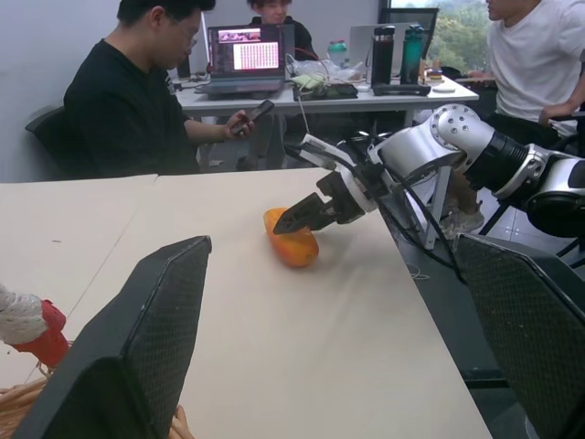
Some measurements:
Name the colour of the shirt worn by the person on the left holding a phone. Black
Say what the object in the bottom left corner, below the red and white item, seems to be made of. It seems to be woven from wicker or a similar tan material.
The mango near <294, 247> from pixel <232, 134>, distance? ~75.7 centimetres
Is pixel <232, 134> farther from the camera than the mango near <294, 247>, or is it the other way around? Pixel <232, 134>, by depth.
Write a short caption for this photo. A robot arm's gripper reaches for a piece of fruit on a pale table while people sit in the background.
